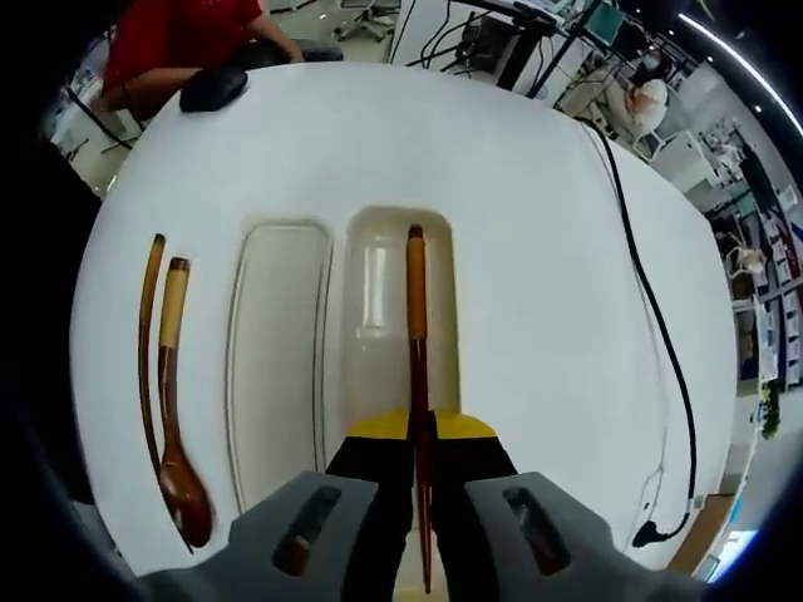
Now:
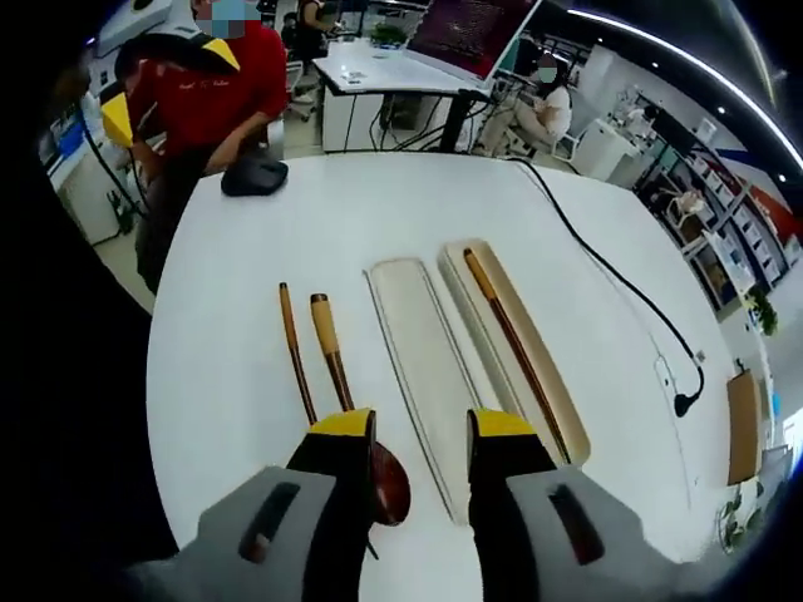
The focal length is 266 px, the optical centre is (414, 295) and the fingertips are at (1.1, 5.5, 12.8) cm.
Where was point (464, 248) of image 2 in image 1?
[412, 225]
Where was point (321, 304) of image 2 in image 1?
[179, 274]
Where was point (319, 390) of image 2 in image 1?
[153, 391]
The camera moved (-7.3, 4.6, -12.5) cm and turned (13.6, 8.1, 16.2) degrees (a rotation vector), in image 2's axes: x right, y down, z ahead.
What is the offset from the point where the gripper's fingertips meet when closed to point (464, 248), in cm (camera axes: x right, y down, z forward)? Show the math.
Same point in image 1: (412, 225)
Lens distortion: small
With the camera's turn undone = (412, 225) rotated by (-13.6, -8.1, -16.2) degrees = (365, 297)
Parallax in x = 365 - 464 = -99 px
Pixels from centre = 365 - 414 = -49 px
Depth = (focal length × move right - pixels from centre × move ahead) / parallax = (266 × (-7.3) - (-49) × (-12.5)) / (-99) = (-1941.8 - 612.5) / (-99) = -2554.3 / (-99) = 25.8 cm
Right of the camera = (x - centre x) × depth / focal length = (464 - 414) × 25.8 / 266 = 4.8 cm
Down from the camera = (y - centre y) × depth / focal length = (248 - 295) × 25.8 / 266 = -4.6 cm
Offset = (right, down, depth) - fingertips = (4.8, -4.6, 25.8) - (1.1, 5.5, 12.8) = (3.7, -10.1, 13.0) cm
Is that point where the fingertips would close? no
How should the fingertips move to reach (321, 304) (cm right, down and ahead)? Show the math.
Same point in image 1: (179, 274)
Lens distortion: too large to triangulate
Depth by eye ≈ 20.9 cm
Right of the camera ≈ -7.6 cm
Down from the camera ≈ 0.8 cm
Offset = (right, down, depth) - fingertips = (-7.6, 0.8, 20.9) - (1.1, 5.5, 12.8) = (-8.7, -4.7, 8.1) cm
Is that point where the fingertips would close? no
